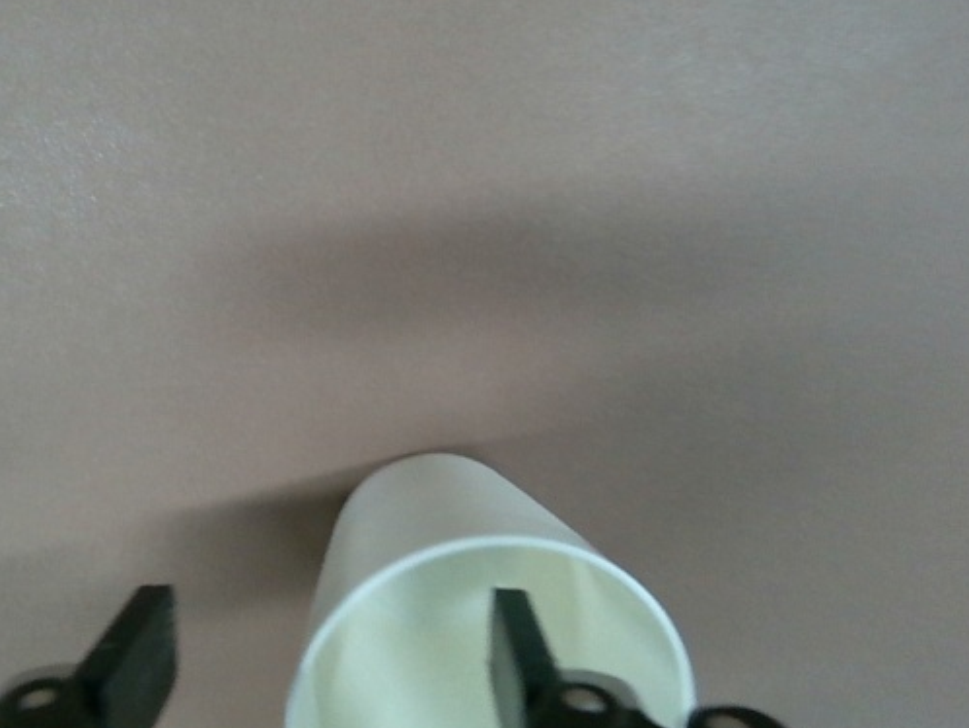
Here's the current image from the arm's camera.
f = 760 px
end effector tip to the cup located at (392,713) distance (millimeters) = 37
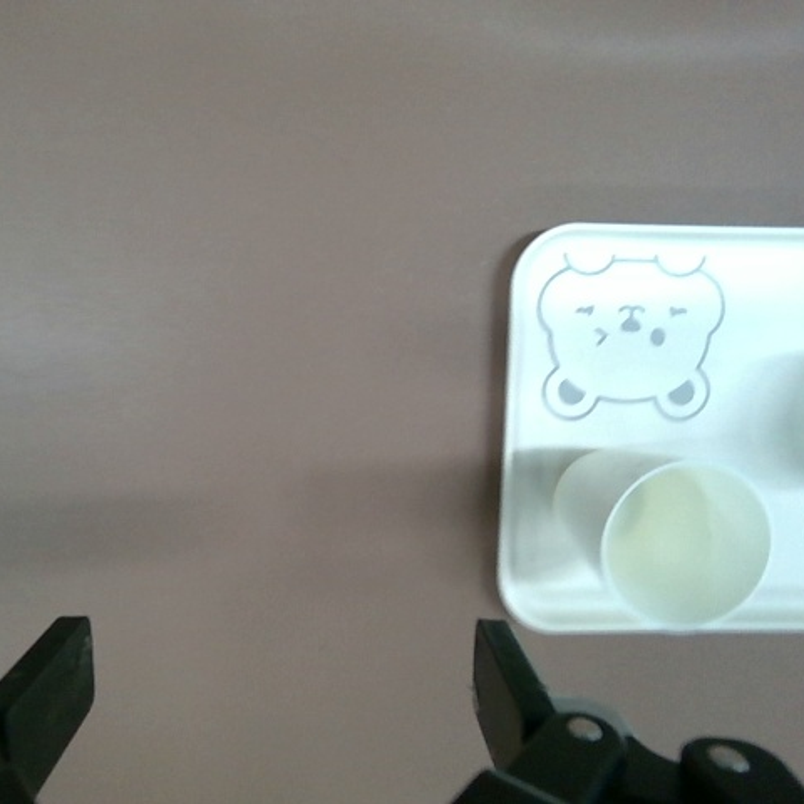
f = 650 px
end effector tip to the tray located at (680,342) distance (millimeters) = 296
